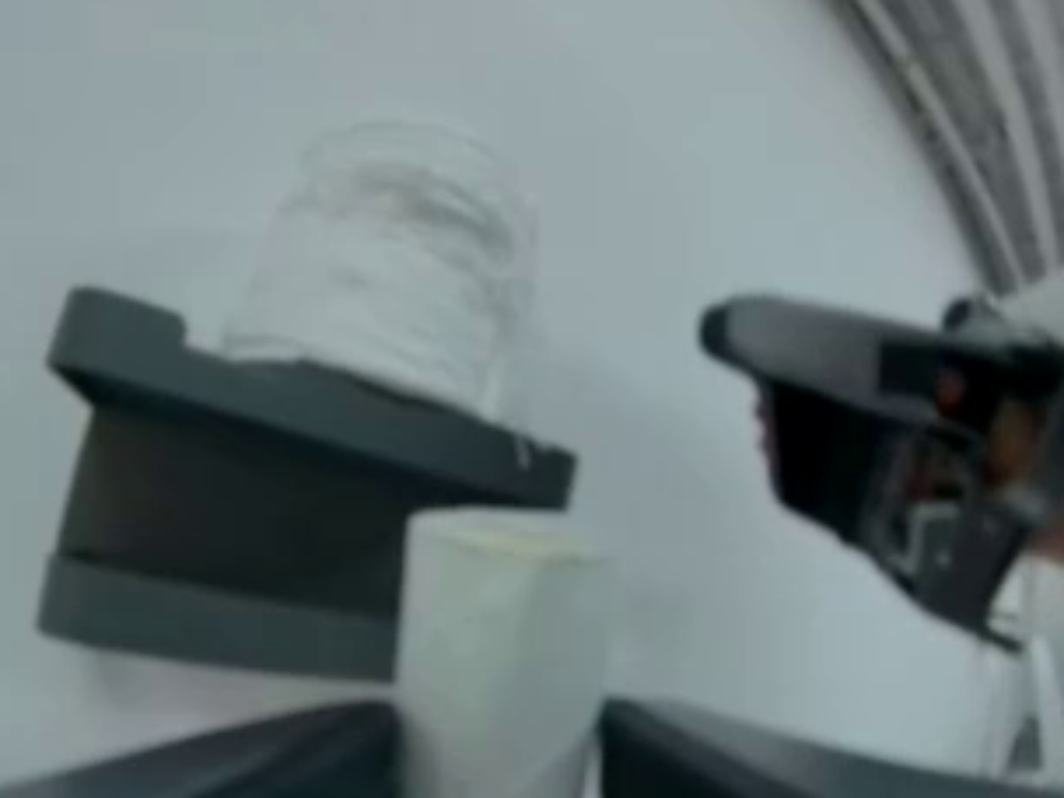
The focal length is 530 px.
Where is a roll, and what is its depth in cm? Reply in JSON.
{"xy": [386, 267], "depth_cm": 15.3}
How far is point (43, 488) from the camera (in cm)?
17.1
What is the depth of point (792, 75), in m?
0.584
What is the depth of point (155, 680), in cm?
18.4
